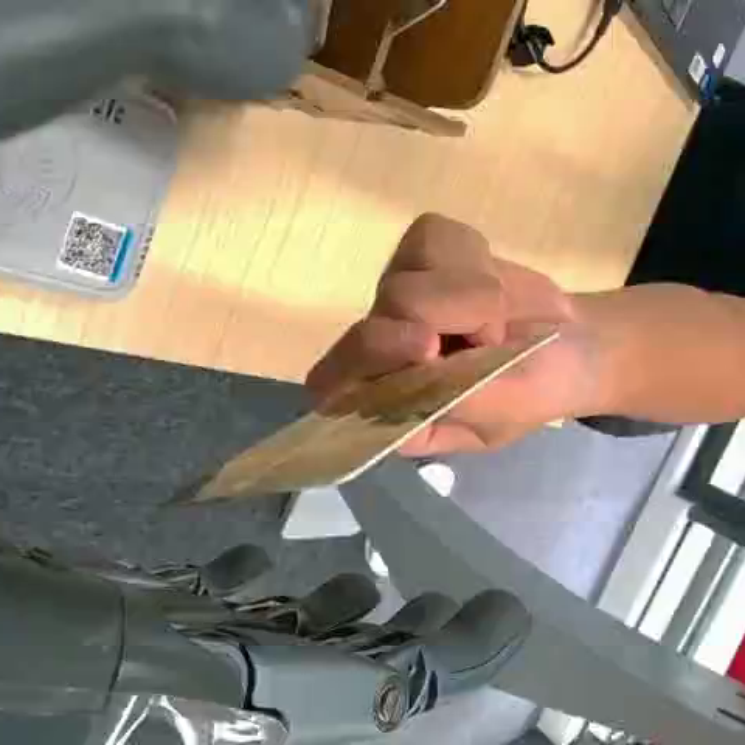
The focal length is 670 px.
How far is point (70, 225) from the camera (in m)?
0.25
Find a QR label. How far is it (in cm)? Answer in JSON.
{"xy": [93, 239], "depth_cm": 25.8}
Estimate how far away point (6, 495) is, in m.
1.10
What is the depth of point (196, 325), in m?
0.33
